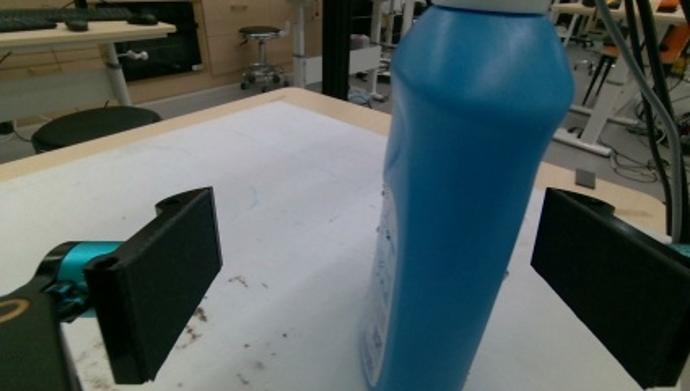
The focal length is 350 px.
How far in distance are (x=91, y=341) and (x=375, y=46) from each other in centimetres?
255.8

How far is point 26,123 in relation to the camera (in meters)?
1.921

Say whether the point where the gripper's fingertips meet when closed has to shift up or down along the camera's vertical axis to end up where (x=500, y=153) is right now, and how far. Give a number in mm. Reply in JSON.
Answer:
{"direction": "up", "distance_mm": 18}

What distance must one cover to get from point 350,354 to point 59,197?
0.291m

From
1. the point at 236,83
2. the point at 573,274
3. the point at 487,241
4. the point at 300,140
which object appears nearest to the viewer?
the point at 573,274

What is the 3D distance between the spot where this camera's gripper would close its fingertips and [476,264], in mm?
35

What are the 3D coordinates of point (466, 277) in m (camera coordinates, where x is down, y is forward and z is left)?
(0.027, 0.114, -0.039)

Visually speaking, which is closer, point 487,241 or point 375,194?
point 487,241

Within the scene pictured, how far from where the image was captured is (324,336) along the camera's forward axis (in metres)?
0.208

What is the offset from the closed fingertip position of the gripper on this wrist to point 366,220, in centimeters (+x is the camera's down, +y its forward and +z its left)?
(1.4, 19.2, -0.9)

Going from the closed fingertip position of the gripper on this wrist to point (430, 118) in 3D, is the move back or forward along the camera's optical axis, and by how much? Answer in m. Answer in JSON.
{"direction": "back", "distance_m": 0.017}

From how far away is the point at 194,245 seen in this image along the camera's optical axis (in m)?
0.084

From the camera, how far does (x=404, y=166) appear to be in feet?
0.370

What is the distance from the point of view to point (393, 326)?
138 millimetres

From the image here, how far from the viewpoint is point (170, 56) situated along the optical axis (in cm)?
230.1

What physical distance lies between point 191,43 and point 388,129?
7.775ft

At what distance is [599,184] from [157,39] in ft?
8.266

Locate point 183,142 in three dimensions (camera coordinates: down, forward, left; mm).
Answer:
(-62, 414, 190)

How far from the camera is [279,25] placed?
278.2 centimetres

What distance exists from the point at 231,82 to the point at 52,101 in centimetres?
135.6

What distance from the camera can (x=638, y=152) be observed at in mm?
2150

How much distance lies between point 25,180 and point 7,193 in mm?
24

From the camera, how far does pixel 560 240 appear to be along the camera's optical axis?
0.298 feet

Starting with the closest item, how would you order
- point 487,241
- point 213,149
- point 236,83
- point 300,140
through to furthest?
point 487,241
point 213,149
point 300,140
point 236,83

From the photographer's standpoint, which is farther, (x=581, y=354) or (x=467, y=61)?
(x=581, y=354)

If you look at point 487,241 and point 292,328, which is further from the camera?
point 292,328

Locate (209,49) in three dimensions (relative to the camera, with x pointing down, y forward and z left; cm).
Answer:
(-101.9, 246.0, 95.2)
